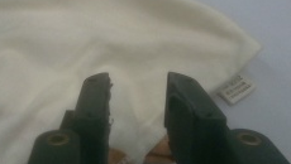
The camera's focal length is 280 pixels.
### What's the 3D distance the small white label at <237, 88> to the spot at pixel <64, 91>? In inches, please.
3.7

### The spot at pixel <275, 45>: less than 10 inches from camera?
Yes

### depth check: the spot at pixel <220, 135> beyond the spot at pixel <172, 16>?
No

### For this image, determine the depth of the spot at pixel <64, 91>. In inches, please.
5.3

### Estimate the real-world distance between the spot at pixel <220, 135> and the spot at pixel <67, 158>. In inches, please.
1.6

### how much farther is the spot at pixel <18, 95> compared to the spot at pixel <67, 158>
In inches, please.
2.5

